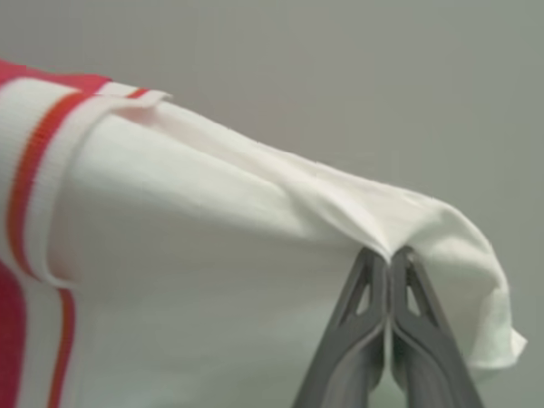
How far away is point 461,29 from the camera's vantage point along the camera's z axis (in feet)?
0.702

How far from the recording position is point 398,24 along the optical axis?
217 mm

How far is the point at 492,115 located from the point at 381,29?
0.245ft

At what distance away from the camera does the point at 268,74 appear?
0.762 feet

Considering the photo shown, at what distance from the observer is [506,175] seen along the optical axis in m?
0.226

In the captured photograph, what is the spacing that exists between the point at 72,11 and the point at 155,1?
0.041 m

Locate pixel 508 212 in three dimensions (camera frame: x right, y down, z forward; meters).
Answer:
(0.133, 0.005, 0.231)

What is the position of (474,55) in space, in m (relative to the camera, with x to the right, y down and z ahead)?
(0.104, -0.078, 0.216)

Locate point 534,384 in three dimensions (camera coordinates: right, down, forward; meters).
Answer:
(0.160, 0.113, 0.243)

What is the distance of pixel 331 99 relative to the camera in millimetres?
230

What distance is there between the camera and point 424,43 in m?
0.218

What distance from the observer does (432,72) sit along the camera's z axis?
0.220m

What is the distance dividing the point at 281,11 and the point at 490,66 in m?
0.111

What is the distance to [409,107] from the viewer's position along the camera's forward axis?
0.225 meters

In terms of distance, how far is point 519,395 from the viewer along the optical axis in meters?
0.247

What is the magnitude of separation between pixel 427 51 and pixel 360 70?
36 mm

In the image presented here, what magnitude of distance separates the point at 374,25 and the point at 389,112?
1.72 inches
